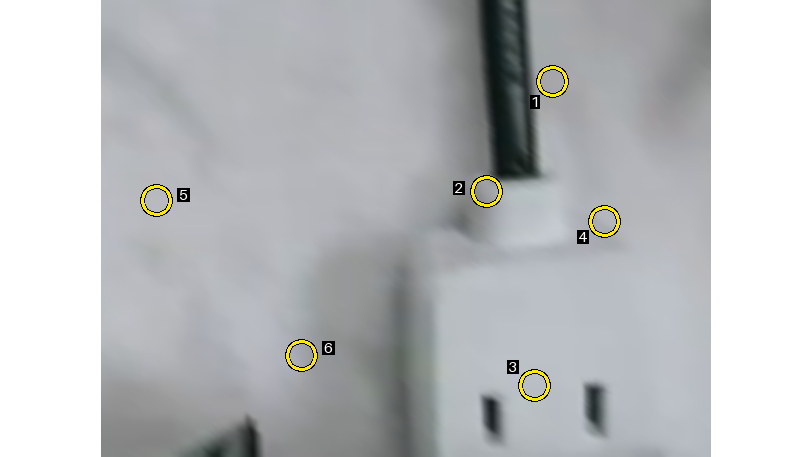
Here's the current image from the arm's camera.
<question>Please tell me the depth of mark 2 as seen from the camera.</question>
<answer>roughly 121 mm</answer>
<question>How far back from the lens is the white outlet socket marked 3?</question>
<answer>roughly 120 mm</answer>
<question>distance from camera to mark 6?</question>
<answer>roughly 133 mm</answer>
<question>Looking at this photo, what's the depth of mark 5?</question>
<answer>roughly 124 mm</answer>
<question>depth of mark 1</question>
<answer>roughly 123 mm</answer>
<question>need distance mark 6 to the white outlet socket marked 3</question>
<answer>roughly 33 mm</answer>
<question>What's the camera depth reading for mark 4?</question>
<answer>roughly 129 mm</answer>
